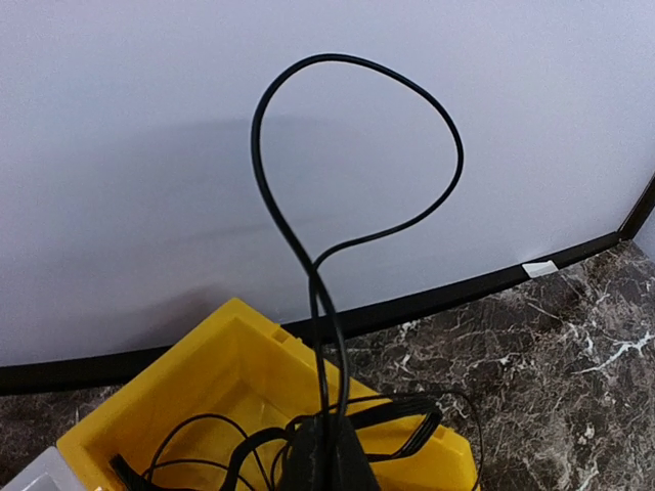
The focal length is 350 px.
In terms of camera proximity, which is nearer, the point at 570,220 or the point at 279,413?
the point at 279,413

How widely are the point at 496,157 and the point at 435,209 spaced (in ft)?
0.219

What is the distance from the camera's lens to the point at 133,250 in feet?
0.605

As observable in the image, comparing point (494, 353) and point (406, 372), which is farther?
point (494, 353)

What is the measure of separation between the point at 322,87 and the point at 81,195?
5.32 inches

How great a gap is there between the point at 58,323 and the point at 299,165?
0.196m

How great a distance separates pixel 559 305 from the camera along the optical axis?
1.059 ft

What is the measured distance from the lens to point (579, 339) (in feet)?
0.951

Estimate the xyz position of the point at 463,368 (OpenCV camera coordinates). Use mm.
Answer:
(116, 98, 255)

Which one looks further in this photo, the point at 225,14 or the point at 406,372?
the point at 406,372

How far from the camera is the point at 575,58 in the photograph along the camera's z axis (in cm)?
20.3

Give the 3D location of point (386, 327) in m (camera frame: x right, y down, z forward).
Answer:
(0.057, 0.068, 0.287)

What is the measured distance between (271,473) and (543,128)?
32.9 cm

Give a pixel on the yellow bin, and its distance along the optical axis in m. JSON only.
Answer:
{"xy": [195, 380], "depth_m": 0.168}

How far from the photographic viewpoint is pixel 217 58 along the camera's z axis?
0.136m

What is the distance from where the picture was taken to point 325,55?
0.152 meters

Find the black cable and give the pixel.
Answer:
(314, 270)

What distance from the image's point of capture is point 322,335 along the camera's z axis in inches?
10.55

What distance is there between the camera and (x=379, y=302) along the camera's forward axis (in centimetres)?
31.3
